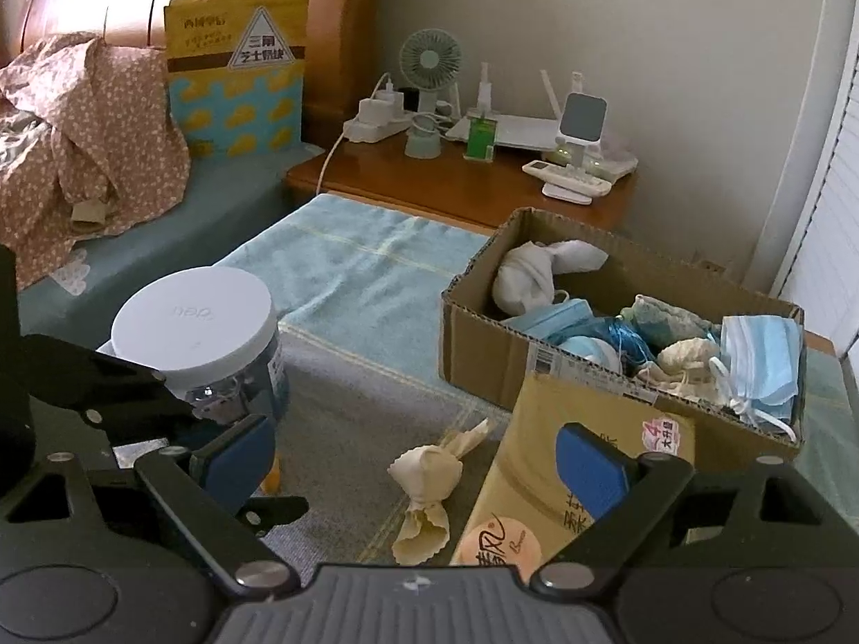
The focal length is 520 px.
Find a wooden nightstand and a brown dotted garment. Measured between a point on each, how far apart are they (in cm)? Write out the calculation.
Wooden nightstand: at (451, 189), depth ≈ 72.3 cm
Brown dotted garment: at (70, 124), depth ≈ 64.2 cm
Offset across the image ≈ 60.2 cm
Depth offset = 72.3 − 64.2 = 8.1 cm
Total distance = √(offset across the image² + depth offset²) = √(60.2² + 8.1²) = 60.7 cm
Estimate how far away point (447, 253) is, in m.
0.466
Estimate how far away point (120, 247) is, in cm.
62.7
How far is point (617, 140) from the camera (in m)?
0.835
